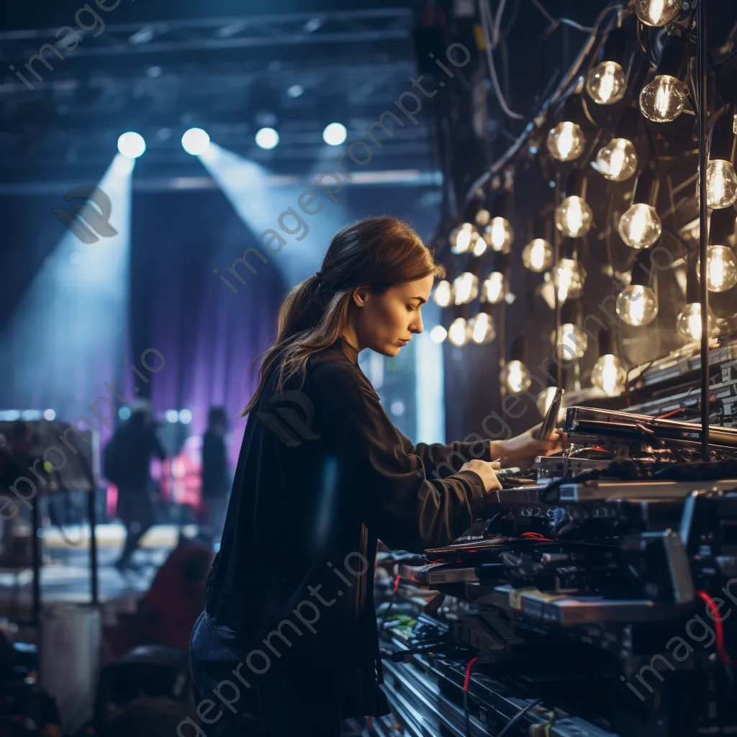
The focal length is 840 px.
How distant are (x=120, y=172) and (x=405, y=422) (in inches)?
225

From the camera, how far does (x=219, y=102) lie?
33.6 feet

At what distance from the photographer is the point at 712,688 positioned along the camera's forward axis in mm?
1243

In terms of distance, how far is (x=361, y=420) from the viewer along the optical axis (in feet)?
5.02

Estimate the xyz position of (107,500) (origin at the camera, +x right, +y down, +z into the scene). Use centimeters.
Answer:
(-401, 203, 1298)

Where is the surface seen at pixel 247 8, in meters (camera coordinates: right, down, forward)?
(-1.08, -3.24, 7.59)

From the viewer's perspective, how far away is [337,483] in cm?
158

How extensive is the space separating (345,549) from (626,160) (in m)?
1.47

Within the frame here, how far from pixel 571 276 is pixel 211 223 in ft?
35.0

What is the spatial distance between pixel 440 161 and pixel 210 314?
8311 mm

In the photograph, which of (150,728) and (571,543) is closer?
(571,543)

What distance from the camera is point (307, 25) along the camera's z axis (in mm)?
8125

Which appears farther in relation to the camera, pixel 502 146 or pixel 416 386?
pixel 416 386

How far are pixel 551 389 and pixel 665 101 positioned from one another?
147 cm

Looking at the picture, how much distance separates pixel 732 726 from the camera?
123 cm

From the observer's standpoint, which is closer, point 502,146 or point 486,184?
point 486,184

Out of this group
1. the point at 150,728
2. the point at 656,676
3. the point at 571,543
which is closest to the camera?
the point at 656,676

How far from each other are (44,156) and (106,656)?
30.8 ft

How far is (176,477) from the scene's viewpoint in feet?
42.5

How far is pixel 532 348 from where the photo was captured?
4547mm

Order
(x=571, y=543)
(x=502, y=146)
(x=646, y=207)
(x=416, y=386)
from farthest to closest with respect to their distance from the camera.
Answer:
(x=416, y=386)
(x=502, y=146)
(x=646, y=207)
(x=571, y=543)

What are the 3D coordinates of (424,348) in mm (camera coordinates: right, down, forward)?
(910, -319, 13602)

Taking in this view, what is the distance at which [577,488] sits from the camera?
133cm
